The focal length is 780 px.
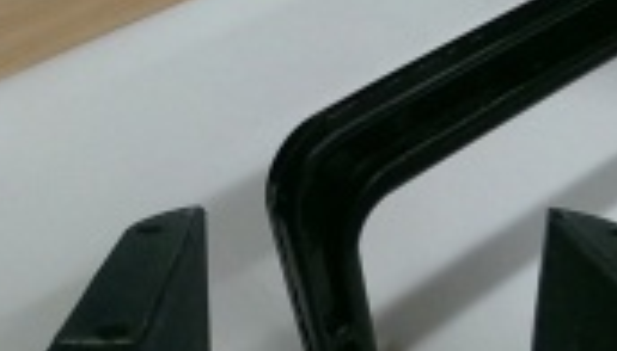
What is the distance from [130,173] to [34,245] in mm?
21

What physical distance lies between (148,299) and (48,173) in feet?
0.218

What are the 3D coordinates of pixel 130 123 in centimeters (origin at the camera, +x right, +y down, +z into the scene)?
(-3.3, -0.9, 14.5)

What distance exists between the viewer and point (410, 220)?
0.135m

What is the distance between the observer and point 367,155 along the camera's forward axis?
10.1 centimetres

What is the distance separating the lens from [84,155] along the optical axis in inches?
5.51

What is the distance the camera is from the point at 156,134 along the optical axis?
0.144 m

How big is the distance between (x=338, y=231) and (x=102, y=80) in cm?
6.9

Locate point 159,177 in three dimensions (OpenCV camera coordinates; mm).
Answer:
(-27, 1, 139)

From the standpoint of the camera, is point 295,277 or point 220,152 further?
point 220,152

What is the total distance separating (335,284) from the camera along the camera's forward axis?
105 mm

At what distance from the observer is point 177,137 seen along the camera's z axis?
0.144 m

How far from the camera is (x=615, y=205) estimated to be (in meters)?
0.143

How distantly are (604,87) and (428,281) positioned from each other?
5.9 cm

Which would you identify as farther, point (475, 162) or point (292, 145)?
point (475, 162)

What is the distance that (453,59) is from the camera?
0.105m

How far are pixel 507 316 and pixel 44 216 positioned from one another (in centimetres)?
8.0

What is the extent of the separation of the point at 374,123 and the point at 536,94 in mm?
29

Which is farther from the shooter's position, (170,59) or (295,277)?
(170,59)

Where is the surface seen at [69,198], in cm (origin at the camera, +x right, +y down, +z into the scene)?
(-4.1, 0.4, 13.4)

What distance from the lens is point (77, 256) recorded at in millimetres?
129
